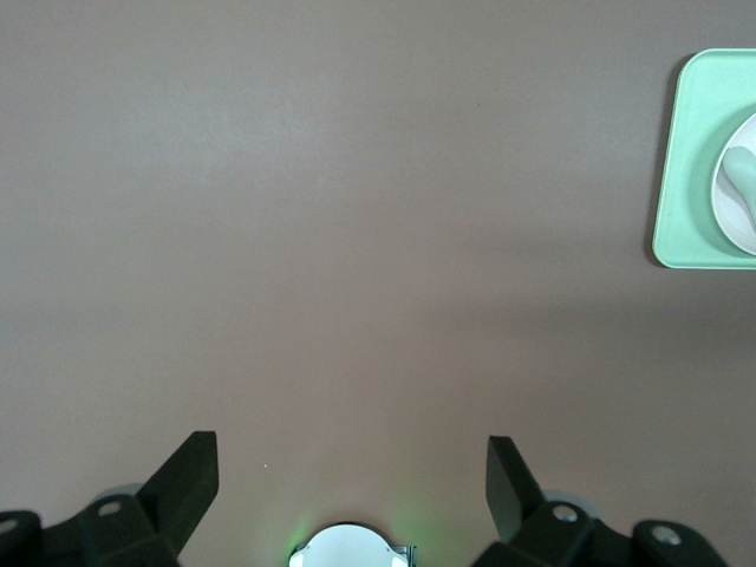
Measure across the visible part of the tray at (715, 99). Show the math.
Physical span ≈ 26.7 cm
Edges: (704, 51), (704, 267)
Apparent span = 267 - 51 = 216 px
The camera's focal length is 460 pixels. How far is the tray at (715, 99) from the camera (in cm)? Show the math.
Depth = focal length × physical span / apparent span = 460 × 26.7 / 216 = 56.9 cm
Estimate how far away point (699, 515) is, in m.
0.699
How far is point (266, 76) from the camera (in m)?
0.570
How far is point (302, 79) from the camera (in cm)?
57.0
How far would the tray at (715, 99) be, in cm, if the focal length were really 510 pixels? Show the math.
Depth = focal length × physical span / apparent span = 510 × 26.7 / 216 = 63.0 cm
